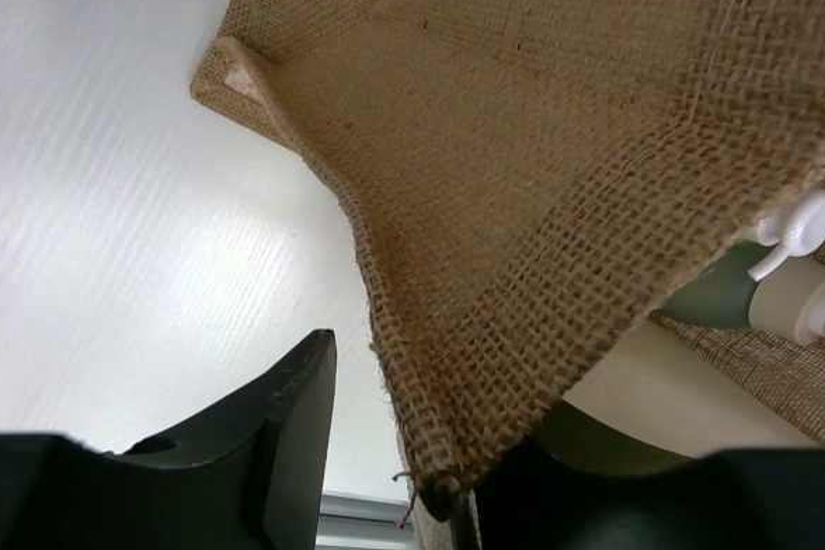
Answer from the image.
The forward offset of the woven fabric seen at [546, 124] from the gripper's fingertips along the gripper's axis is 1.5 cm.
The off-center distance of the woven fabric seen at [546, 124] from the gripper centerline is 3.1 cm right.
